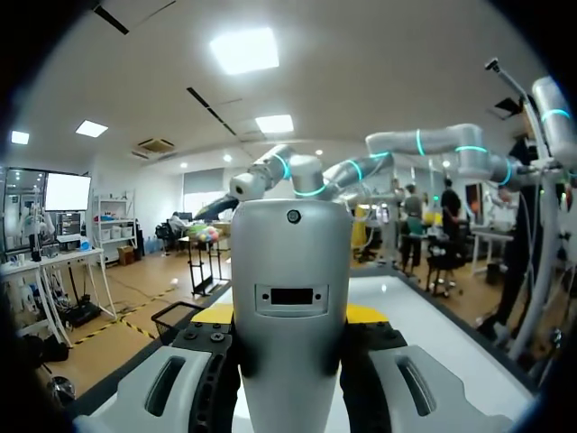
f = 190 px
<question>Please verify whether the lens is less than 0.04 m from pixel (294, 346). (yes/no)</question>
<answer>No.</answer>
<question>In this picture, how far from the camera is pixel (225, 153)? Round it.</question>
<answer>4.1 m.</answer>
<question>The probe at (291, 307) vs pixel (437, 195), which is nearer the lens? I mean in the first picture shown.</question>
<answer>The probe at (291, 307).</answer>
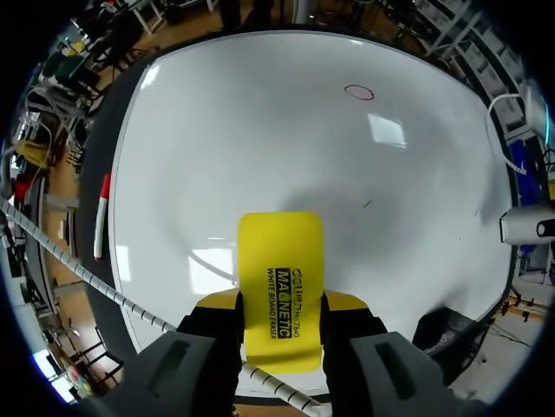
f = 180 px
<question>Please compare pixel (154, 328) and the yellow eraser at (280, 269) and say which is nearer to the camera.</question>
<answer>The yellow eraser at (280, 269).</answer>
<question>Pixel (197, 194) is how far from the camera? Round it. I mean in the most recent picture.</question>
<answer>0.2 m.</answer>
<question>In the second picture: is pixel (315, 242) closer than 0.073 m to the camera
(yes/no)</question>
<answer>No.</answer>
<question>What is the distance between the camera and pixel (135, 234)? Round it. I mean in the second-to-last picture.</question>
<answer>3.5 m.</answer>
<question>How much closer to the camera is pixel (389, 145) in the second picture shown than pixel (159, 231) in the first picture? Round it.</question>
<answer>3.9 m.</answer>
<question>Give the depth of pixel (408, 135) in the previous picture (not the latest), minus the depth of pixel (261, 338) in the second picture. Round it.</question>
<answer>0.5 m.</answer>
